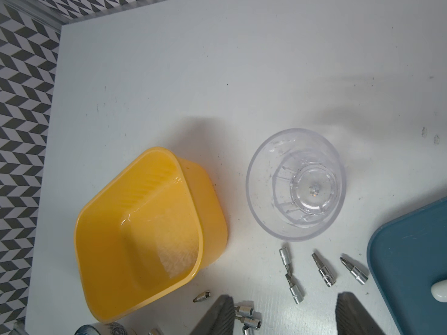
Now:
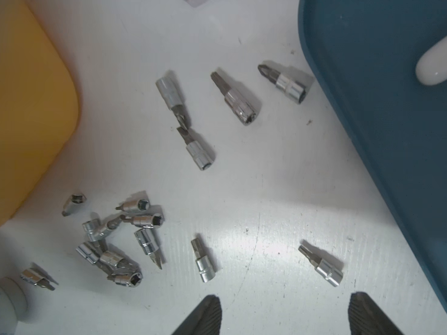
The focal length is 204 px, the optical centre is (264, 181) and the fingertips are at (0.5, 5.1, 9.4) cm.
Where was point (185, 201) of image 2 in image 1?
[279, 315]
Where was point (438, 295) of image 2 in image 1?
out of view
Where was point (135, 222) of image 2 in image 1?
[244, 322]
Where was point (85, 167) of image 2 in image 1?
[217, 276]
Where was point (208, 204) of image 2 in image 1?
[295, 322]
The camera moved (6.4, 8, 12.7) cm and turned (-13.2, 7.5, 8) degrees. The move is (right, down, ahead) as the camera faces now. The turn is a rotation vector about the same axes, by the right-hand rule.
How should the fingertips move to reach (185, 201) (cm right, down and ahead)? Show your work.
Same point in image 1: (279, 315)
Lens distortion: small
Without the rotation = (279, 315) rotated by (13.2, -7.5, -8) degrees = (265, 254)
Disparity in x = 265 − 185 = 80 px
Pixels from centre = 265 − 264 = 1 px
Depth = (focal length × move right − pixels from centre × move ahead) / disparity = (204 × 6.4 − 1 × 12.7) / 80 = (1305.6 − 12.7) / 80 = 1292.9 / 80 = 16.2 cm
Right of the camera ≈ -6.3 cm
Down from the camera ≈ 1.4 cm
Offset = (right, down, depth) − fingertips = (-6.3, 1.4, 16.2) − (0.5, 5.1, 9.4) = (-6.8, -3.7, 6.8) cm
Would the fingertips close on that exact spot? no
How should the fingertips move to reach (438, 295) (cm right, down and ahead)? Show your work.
Same point in image 1: out of view, so can't triangulate
Estimated depth ≈ 11.8 cm
Right of the camera ≈ 10.1 cm
Down from the camera ≈ 6.1 cm
Offset = (right, down, depth) − fingertips = (10.1, 6.1, 11.8) − (0.5, 5.1, 9.4) = (9.6, 1.0, 2.4) cm
Would the fingertips close on that exact spot? no
